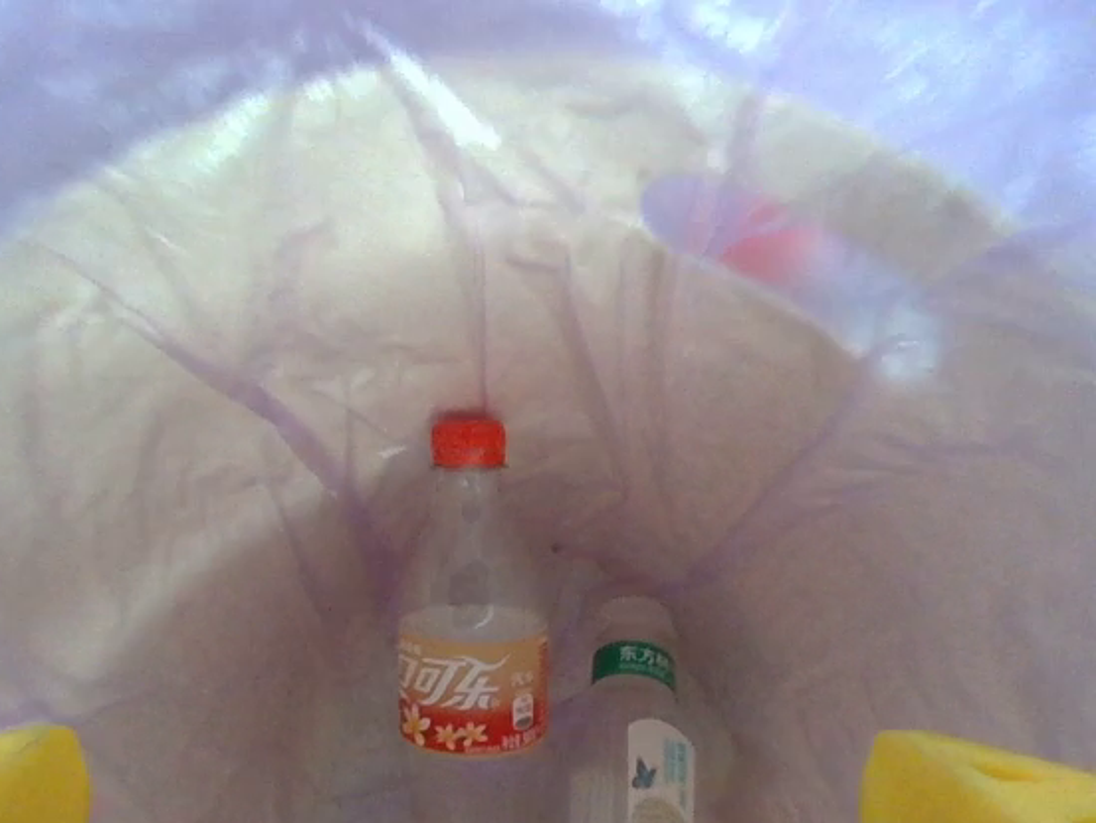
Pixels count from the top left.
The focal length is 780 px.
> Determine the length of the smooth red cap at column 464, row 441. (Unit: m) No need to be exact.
0.03 m
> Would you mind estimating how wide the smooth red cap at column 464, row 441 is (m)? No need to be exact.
0.02 m
